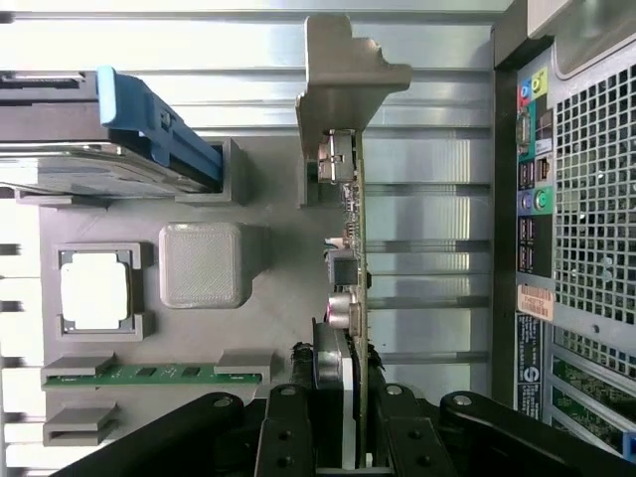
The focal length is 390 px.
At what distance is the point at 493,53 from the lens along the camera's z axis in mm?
257

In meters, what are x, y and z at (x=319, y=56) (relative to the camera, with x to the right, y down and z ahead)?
(0.001, -0.046, 0.097)

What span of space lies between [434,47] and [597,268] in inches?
7.00

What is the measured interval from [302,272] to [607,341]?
17.2 centimetres

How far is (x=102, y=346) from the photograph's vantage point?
26.5cm

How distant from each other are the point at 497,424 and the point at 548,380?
20.6 centimetres

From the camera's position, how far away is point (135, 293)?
0.259m

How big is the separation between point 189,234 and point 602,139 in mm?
190

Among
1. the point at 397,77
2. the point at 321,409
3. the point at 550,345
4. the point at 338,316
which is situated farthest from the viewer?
the point at 550,345

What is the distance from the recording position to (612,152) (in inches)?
6.97

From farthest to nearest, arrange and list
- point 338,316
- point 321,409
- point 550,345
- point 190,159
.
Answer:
point 550,345 > point 190,159 > point 338,316 > point 321,409

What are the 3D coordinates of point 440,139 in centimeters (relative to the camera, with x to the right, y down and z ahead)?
(8.6, -7.2, 27.2)

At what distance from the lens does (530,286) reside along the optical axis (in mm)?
242

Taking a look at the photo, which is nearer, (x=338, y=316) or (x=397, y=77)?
(x=397, y=77)

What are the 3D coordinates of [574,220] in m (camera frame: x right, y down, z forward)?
(0.135, -0.012, 0.203)

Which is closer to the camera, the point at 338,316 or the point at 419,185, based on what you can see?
the point at 338,316

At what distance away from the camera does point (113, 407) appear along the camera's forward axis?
0.266 metres

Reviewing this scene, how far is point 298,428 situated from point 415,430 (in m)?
0.026

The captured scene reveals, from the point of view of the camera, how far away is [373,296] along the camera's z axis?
0.276 meters

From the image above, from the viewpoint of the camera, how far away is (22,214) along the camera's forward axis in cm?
27.2

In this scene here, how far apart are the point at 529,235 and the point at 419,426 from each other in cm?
19.7

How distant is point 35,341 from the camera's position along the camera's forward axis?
0.899ft

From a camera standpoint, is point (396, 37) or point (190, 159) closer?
point (190, 159)
